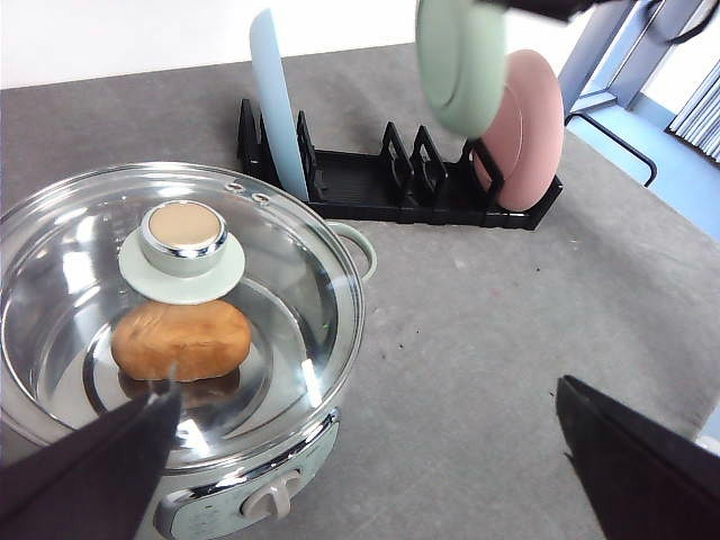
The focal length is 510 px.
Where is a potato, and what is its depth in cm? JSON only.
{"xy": [181, 339], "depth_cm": 35.6}
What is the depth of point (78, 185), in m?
0.361
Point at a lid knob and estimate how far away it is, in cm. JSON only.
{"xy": [182, 239], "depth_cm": 28.9}
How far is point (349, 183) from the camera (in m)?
0.669
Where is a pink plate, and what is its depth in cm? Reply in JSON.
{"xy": [529, 128], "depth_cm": 58.0}
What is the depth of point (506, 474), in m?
0.458
